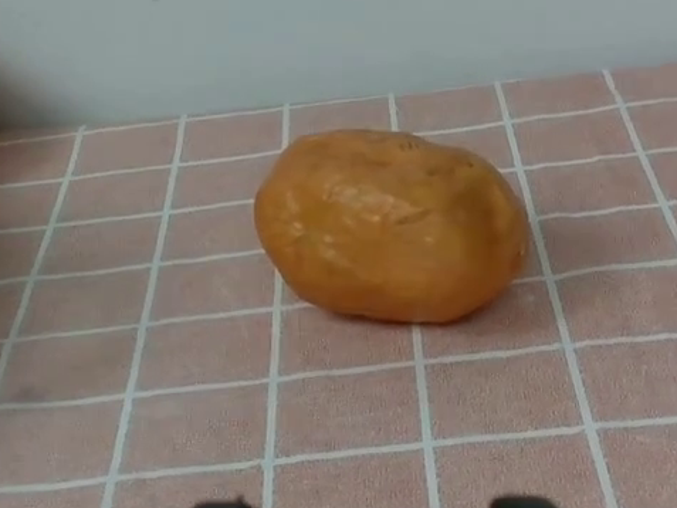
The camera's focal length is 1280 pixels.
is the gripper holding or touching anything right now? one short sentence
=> No, the gripper isn't holding or touching anything.
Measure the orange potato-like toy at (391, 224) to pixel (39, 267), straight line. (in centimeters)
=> Somewhere around 16.7 cm.
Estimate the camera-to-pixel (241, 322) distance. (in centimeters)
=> Close to 45.5 cm.
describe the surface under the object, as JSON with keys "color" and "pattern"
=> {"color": "pink", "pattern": "white grid lines"}
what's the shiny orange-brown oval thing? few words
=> a potato-like object, possibly a toy
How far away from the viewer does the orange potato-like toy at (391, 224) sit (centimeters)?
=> Maybe 40.9 cm.
